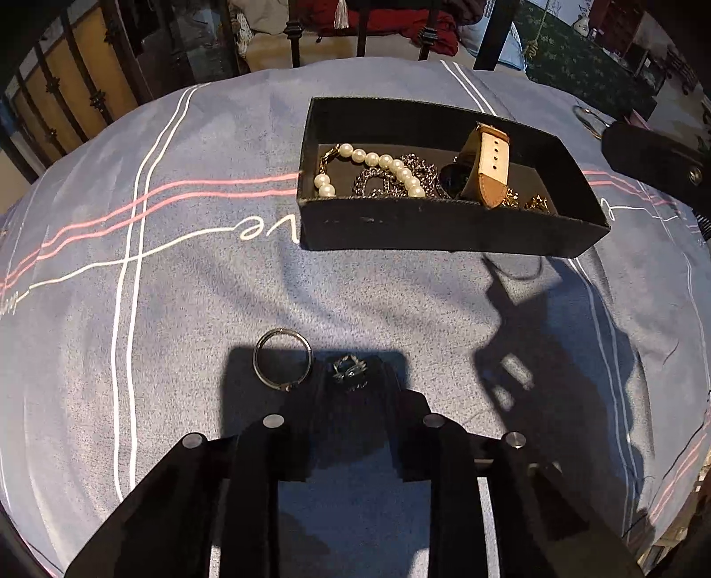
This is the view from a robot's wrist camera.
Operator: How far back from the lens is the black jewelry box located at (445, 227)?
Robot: roughly 126 millimetres
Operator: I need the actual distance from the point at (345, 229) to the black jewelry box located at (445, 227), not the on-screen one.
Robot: roughly 49 millimetres
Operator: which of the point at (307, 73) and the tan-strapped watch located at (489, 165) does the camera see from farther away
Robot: the point at (307, 73)
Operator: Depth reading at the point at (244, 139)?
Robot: roughly 164 millimetres
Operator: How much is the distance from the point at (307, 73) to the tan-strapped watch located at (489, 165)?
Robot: roughly 211 millimetres
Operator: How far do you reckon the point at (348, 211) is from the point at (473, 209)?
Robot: roughly 58 millimetres
